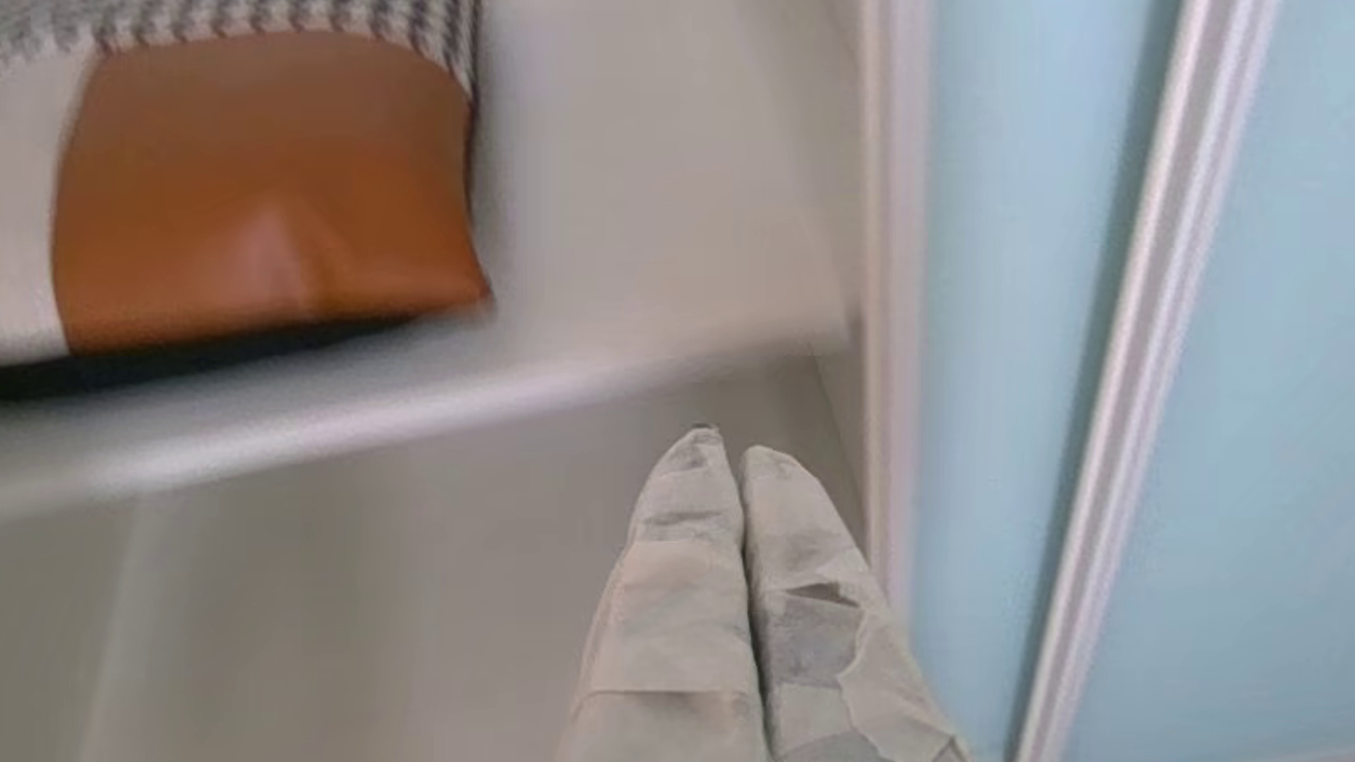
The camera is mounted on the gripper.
I need the width of the rust-brown leather. No need to be exact. Probably around 0.21 m.
Give me the direct distance from the cushion located at x=140, y=196 to the rust-brown leather located at x=260, y=187. No need to be exact. My estimate is 0.06 m.
